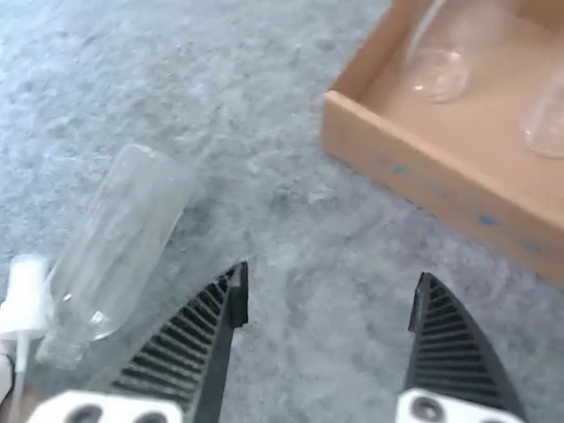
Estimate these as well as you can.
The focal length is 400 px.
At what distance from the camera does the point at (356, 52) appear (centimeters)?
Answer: 20.2 cm
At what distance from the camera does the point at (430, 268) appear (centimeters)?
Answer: 20.8 cm
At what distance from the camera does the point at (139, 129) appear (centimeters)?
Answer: 25.5 cm
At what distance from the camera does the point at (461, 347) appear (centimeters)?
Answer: 10.0 cm
